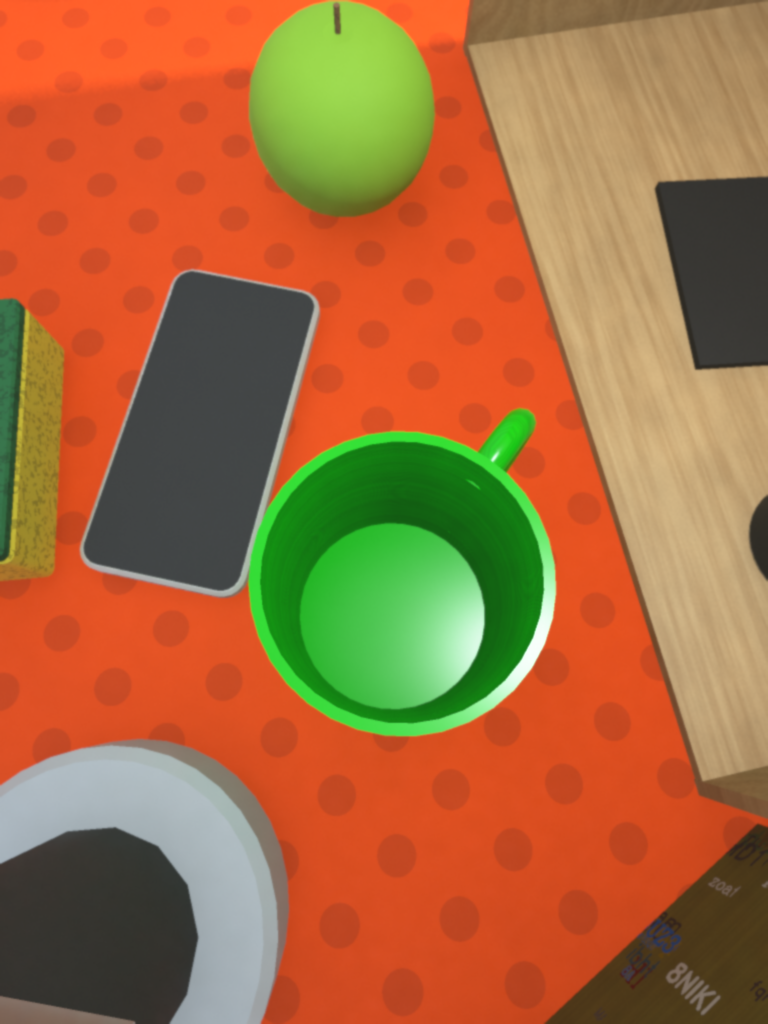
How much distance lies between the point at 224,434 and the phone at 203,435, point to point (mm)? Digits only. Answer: 9
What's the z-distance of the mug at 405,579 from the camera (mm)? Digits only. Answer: 259
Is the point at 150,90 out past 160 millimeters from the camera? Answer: Yes.
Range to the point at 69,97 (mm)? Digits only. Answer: 326
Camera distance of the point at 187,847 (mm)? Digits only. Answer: 204
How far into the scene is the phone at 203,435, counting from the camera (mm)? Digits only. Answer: 270
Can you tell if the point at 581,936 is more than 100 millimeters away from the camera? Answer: Yes.
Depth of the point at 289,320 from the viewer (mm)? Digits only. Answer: 285
